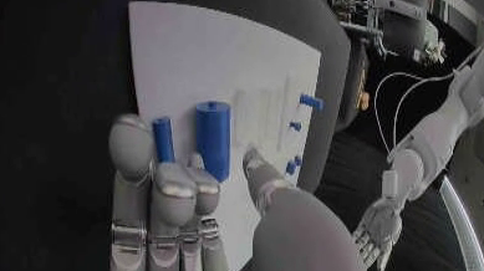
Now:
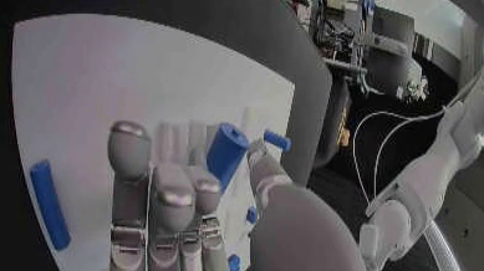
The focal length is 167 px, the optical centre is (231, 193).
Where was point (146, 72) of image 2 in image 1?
[228, 49]
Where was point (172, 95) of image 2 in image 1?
[244, 66]
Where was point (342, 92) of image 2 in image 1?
[360, 55]
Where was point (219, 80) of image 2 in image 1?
[271, 54]
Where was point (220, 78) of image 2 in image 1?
[272, 53]
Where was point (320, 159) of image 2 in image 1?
[341, 123]
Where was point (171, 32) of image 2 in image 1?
[242, 19]
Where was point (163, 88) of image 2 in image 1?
[239, 61]
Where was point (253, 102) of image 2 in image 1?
[292, 71]
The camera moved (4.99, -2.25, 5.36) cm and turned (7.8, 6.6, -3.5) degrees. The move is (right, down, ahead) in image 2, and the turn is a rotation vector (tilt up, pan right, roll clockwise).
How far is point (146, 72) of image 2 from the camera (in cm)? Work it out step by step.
In image 1: (228, 49)
Lens distortion: too large to triangulate
Depth ≈ 10.3 cm
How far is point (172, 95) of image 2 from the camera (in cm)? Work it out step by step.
In image 1: (244, 66)
Lens distortion: too large to triangulate
Depth ≈ 12.7 cm
